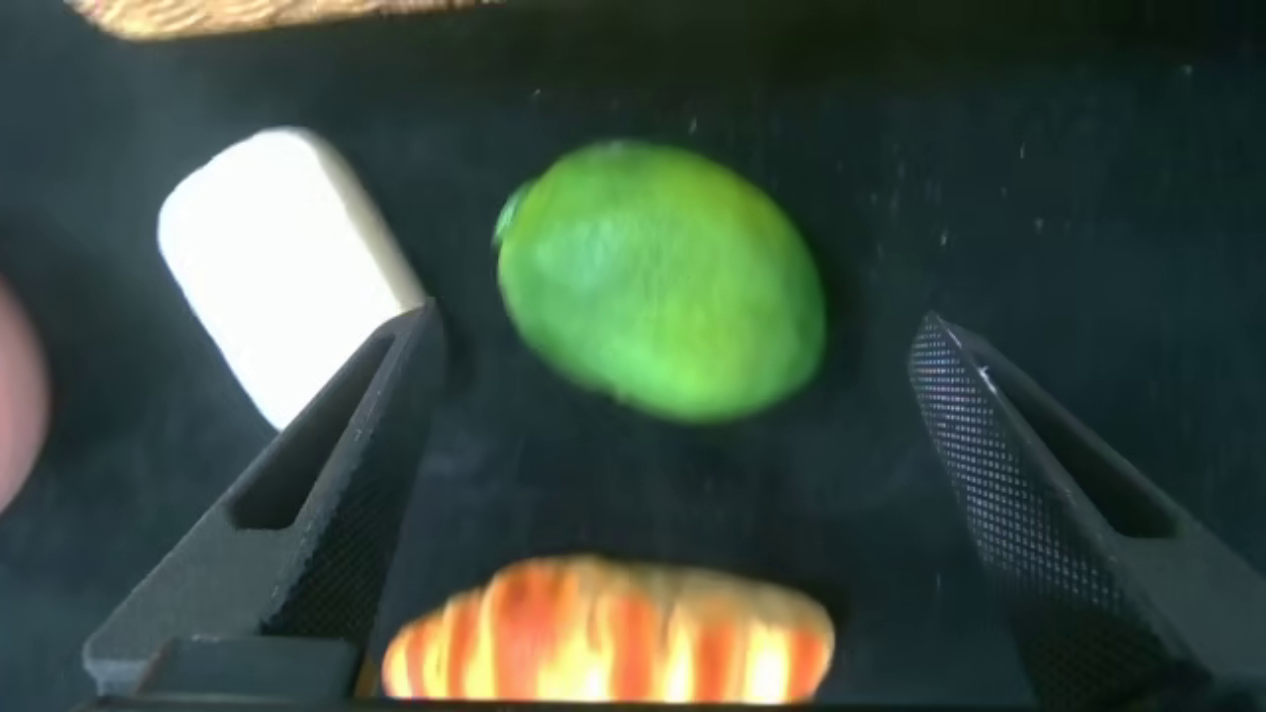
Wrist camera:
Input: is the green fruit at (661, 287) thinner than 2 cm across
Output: nope
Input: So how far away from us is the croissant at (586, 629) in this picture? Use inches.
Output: 7.7 in
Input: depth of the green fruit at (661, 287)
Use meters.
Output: 0.134 m
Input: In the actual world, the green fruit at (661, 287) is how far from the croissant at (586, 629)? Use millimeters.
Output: 117 mm
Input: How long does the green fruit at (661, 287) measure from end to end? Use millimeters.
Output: 81 mm
